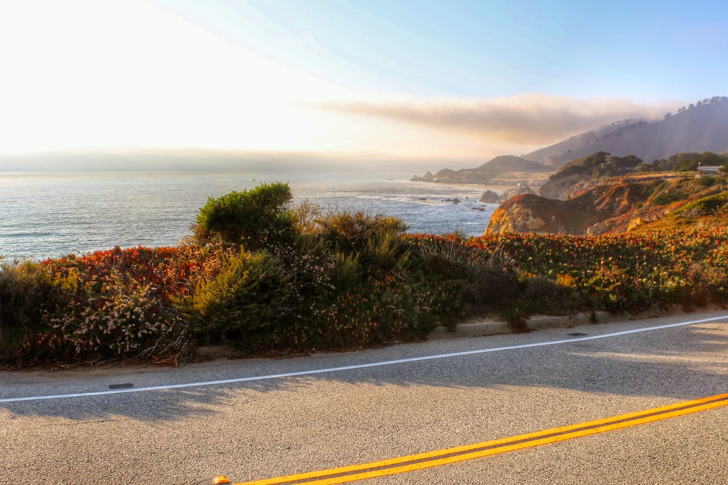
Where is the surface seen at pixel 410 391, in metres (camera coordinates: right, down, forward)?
(0.58, 1.87, 6.20)

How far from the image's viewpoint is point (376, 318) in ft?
28.5

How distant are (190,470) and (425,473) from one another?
210cm

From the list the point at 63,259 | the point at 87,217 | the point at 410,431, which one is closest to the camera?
the point at 410,431

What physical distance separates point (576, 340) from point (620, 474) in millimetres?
4141

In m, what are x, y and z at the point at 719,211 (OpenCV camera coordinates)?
(23.92, -2.10, 33.04)

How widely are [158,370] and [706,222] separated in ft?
104

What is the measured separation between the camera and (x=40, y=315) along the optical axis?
819 cm

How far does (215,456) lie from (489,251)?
8.70 m

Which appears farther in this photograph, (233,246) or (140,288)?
(233,246)

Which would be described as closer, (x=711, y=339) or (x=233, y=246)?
(x=711, y=339)

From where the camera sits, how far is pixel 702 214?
34.8m

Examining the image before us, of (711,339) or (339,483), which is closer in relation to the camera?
(339,483)

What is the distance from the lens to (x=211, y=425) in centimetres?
531

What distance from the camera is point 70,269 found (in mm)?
9237

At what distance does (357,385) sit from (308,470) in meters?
2.07

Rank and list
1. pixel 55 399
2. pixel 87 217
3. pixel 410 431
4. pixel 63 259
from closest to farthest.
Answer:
pixel 410 431
pixel 55 399
pixel 63 259
pixel 87 217

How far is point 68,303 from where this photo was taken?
8.31 meters

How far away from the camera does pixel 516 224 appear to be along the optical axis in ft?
199

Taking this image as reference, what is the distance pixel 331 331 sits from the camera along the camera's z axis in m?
8.24

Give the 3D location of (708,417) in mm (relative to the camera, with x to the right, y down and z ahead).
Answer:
(3753, 1905, 5358)

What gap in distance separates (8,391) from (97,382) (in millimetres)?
1012

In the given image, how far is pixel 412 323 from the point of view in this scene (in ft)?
28.4
